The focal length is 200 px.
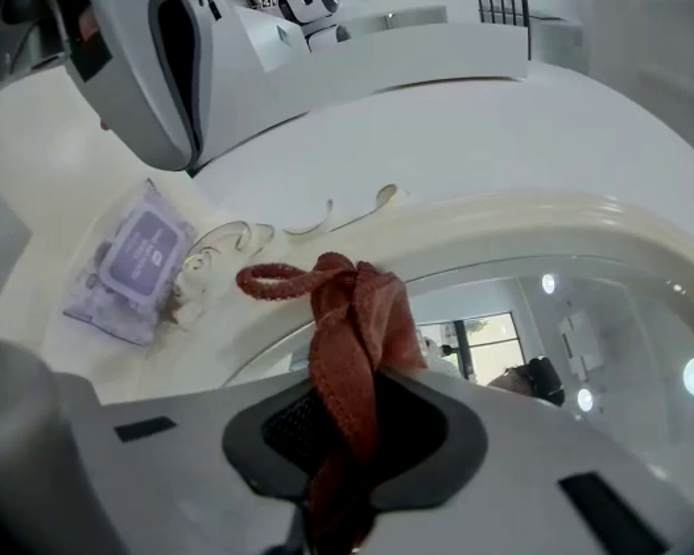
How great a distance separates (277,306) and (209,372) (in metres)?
0.091

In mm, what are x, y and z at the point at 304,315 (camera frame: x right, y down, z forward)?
(-32, 29, 149)

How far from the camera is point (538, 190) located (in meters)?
0.110

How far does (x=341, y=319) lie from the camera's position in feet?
0.318

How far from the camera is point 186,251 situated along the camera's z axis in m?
0.212

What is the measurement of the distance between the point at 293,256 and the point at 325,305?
67 millimetres

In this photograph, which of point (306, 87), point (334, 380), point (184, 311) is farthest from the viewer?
point (306, 87)

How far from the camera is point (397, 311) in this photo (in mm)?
108

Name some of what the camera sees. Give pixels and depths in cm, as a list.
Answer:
- red cloth [351,327]: 9.6 cm

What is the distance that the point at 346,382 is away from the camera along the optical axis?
0.082 metres

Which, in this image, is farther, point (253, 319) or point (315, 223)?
point (315, 223)

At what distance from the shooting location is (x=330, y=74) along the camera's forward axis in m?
0.577

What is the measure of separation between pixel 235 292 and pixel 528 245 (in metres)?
0.228

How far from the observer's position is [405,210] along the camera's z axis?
0.143 meters

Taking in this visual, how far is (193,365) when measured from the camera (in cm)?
14.2

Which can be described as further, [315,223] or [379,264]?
[315,223]

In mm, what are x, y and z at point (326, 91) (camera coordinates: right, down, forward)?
(-102, -779, 641)

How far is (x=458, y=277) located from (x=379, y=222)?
0.075m
